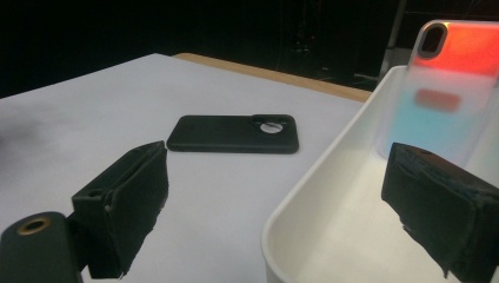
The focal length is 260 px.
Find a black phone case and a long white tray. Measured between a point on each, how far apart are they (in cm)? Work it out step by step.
Black phone case: at (234, 135), depth ≈ 32.5 cm
Long white tray: at (328, 230), depth ≈ 21.1 cm
Offset across the image ≈ 11.7 cm
Depth offset = 32.5 - 21.1 = 11.4 cm
Straight-line distance = √(offset across the image² + depth offset²) = √(11.7² + 11.4²) = 16.3 cm
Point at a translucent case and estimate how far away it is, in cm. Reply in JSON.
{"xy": [439, 89], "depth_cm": 25.6}
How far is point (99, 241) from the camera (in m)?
0.064
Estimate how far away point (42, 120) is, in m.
0.390
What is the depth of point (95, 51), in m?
1.088
